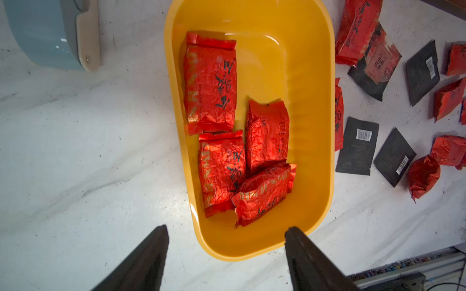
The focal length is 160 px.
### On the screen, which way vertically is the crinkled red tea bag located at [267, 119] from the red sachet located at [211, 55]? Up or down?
Down

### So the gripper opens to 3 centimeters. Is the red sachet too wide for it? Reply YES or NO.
YES

